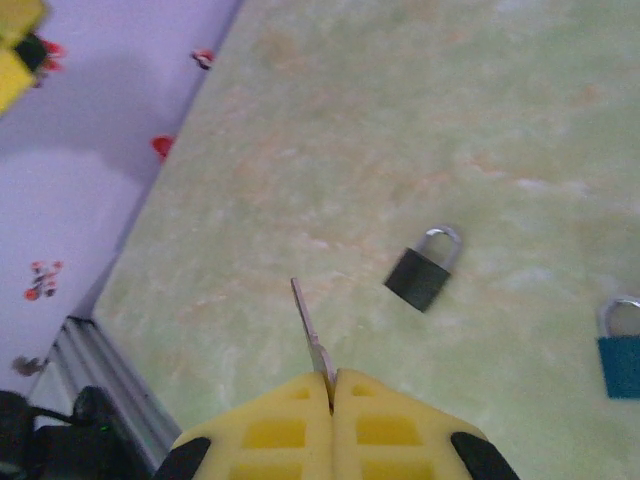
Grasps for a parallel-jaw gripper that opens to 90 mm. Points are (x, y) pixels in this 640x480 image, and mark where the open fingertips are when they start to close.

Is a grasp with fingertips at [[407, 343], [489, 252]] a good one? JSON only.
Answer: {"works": false, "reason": "slips"}

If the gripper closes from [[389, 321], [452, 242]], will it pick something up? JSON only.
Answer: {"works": true}

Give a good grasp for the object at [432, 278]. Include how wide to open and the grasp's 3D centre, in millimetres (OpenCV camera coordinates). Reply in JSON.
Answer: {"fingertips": [[396, 315], [443, 246]], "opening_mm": 50, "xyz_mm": [58, 24, 235]}

